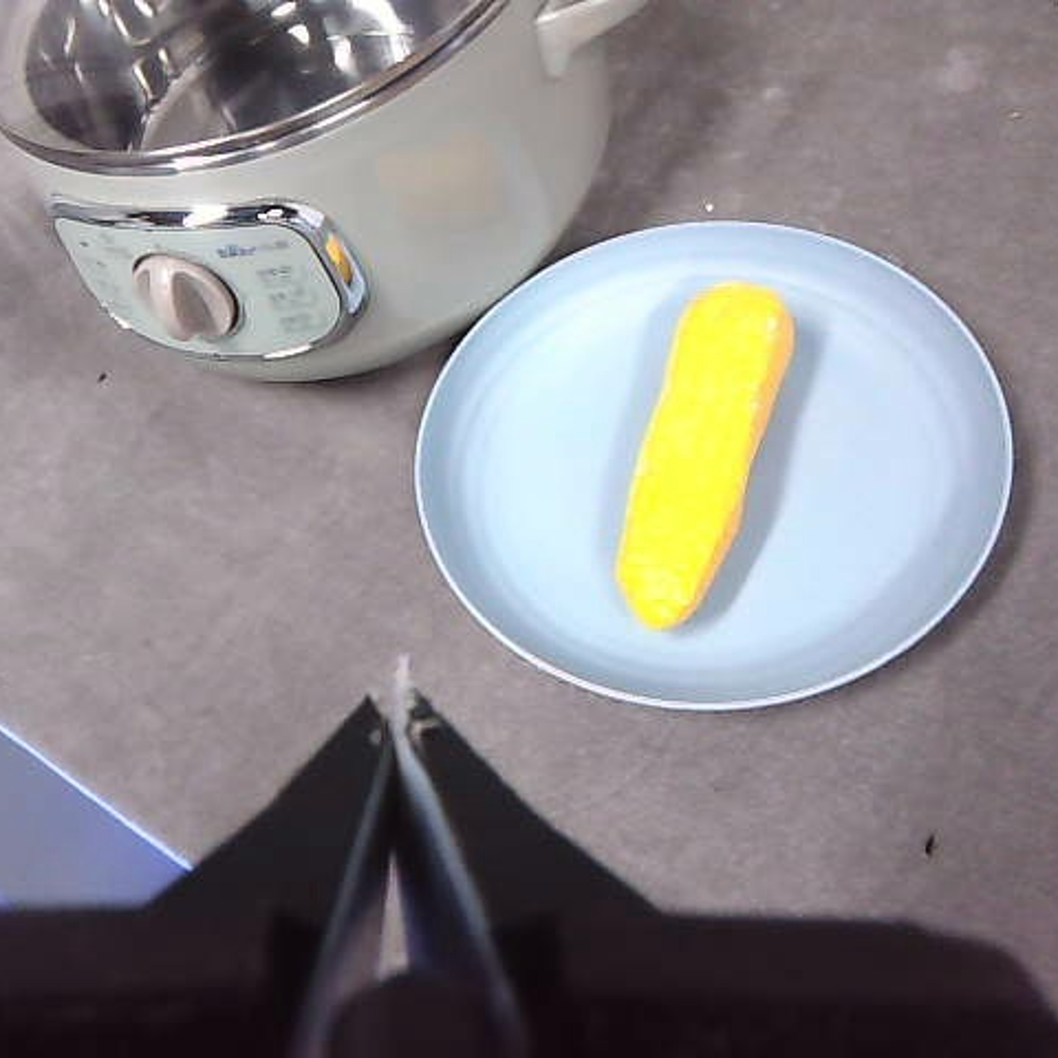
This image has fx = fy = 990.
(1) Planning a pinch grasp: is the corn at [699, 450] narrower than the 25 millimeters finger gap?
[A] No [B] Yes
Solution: A
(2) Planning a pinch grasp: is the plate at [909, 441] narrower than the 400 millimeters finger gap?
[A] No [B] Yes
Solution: B
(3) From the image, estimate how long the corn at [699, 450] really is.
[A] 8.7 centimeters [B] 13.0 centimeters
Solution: B
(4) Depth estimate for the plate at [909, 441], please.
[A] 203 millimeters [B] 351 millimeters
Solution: B
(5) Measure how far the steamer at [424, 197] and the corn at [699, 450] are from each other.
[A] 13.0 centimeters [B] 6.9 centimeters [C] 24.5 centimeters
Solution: A
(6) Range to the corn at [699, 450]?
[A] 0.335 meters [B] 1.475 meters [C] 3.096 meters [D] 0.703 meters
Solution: A
